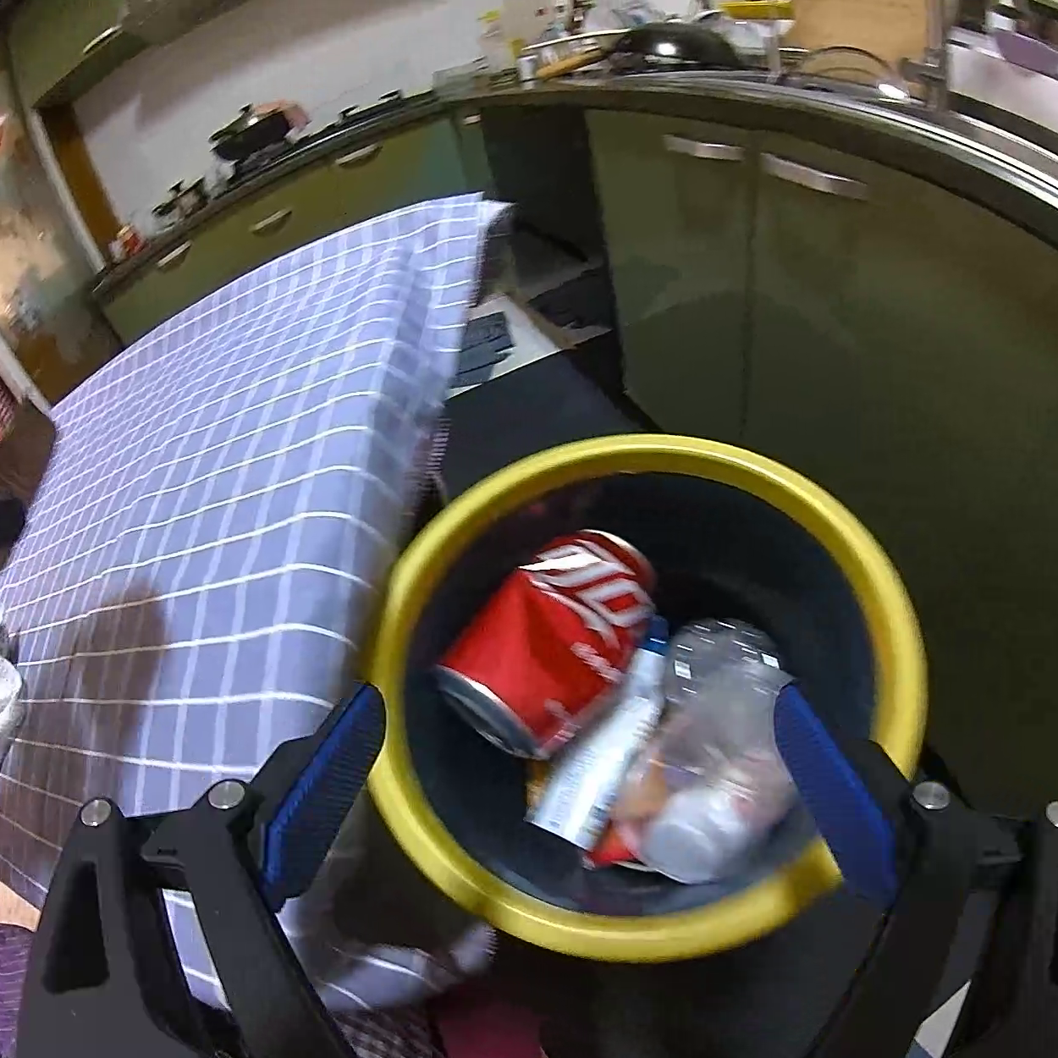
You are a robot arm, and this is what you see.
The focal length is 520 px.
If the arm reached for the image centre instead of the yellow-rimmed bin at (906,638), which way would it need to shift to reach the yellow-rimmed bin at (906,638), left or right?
Right
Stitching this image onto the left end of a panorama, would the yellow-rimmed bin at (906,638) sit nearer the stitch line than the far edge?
Yes
